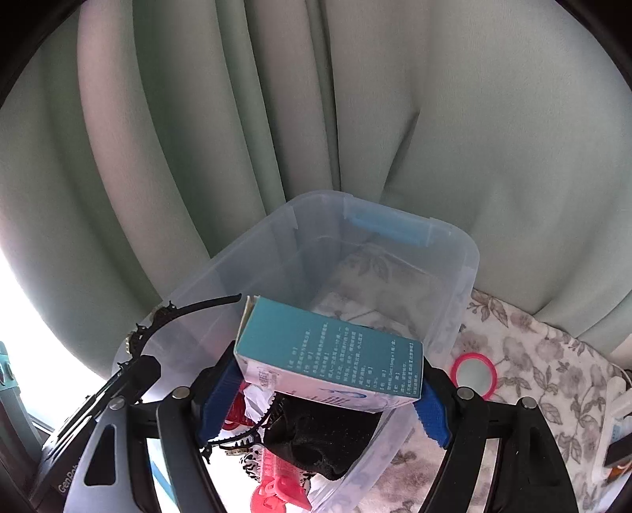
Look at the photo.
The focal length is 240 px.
depth from camera for the bin located at x=454, y=252
A rough figure will do. Spell it out.
Two hundred one millimetres.
depth from camera for the headband located at x=176, y=313
A rough figure will do. Spell it out.
One hundred seventy-seven millimetres.
depth from camera for the surface at x=401, y=414
A rough figure will do. Spell it out.
One hundred seven millimetres.
depth from camera for the surface at x=510, y=263
A rough figure will do. Spell it out.
Two hundred fifty-three millimetres.
